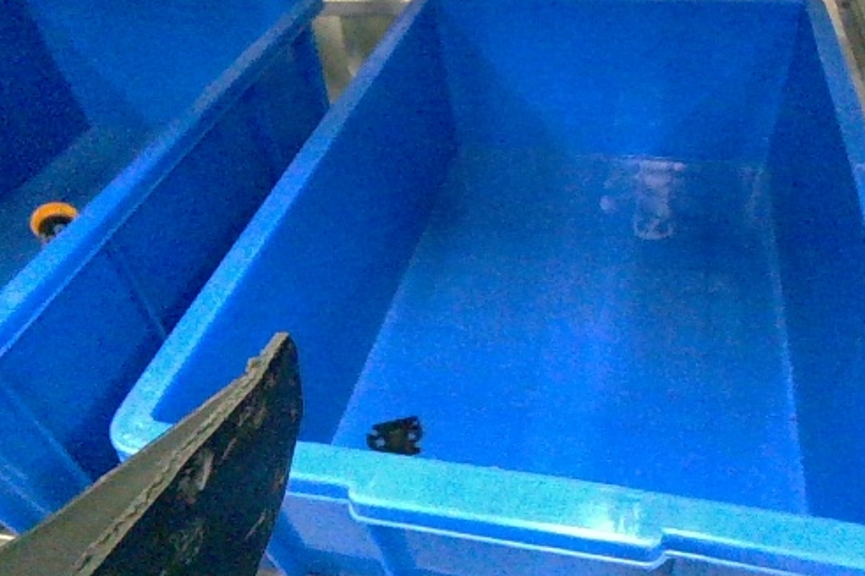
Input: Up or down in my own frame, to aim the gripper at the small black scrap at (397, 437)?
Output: down
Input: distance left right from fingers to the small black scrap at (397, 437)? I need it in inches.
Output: 3.9 inches left
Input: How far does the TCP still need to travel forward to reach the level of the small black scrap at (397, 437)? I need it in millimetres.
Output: 268 millimetres
